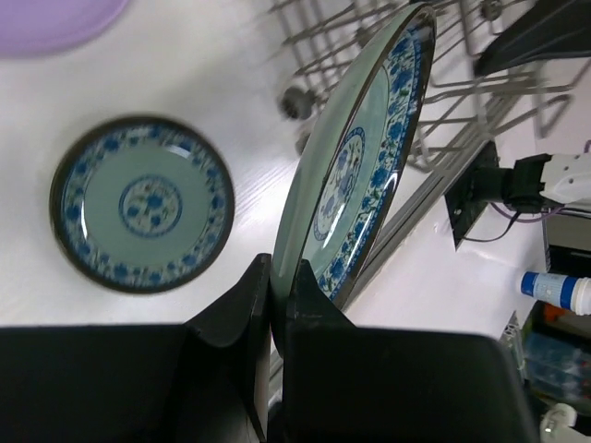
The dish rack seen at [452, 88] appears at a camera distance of 59.4 cm.
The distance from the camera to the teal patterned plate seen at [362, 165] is 20.1 cm.
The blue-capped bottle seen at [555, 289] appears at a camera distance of 85.1 cm.
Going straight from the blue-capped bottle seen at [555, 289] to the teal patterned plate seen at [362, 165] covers 89.0 cm.
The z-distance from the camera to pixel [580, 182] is 49.8 cm.
